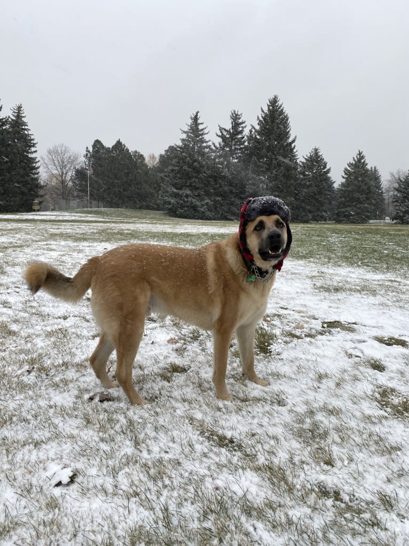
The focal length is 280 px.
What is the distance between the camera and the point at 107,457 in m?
2.00

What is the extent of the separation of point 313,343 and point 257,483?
97.4 inches

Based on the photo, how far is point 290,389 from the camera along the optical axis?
115 inches

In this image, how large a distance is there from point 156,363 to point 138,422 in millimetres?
1065

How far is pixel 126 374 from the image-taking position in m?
2.73

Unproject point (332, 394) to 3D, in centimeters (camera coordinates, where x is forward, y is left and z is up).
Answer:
(280, -127, -121)

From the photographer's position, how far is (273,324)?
4.68m

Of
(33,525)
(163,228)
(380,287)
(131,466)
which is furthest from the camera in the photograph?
(163,228)

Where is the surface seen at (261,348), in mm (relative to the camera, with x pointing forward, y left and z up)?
(3928, -800, -1057)

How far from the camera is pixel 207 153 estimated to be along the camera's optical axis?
4703 centimetres

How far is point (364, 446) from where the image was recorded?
211 centimetres

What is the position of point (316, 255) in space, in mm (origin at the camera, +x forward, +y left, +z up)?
(12039, -4779, 730)

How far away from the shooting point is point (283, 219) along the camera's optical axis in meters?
3.01

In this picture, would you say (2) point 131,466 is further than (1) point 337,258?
No

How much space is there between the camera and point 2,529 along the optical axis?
1509 millimetres

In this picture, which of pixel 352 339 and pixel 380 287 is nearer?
pixel 352 339

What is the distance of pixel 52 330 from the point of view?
13.4 feet

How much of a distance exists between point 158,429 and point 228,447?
592mm

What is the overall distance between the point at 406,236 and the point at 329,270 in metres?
14.0

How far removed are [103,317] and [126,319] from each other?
10.5 inches

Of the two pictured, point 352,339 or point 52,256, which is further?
point 52,256

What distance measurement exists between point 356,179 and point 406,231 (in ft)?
113

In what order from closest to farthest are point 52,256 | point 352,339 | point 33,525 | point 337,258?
1. point 33,525
2. point 352,339
3. point 52,256
4. point 337,258
